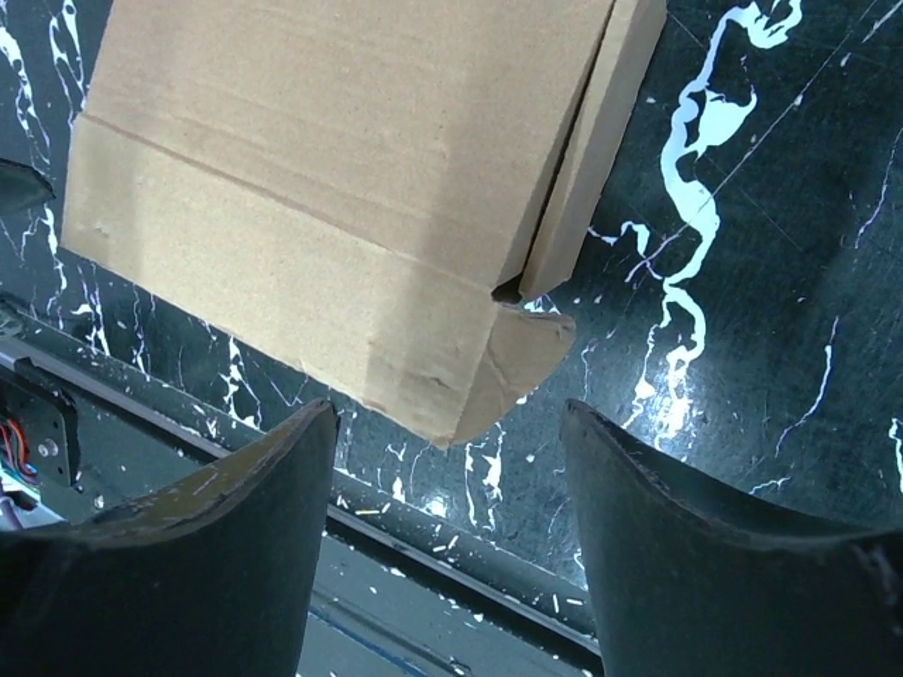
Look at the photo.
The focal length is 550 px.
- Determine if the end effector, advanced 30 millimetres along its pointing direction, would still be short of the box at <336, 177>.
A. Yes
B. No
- A
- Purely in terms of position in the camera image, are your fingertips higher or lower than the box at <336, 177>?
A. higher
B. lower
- B
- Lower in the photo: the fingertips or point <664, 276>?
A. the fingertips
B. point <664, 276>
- A
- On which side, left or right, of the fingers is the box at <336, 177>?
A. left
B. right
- A
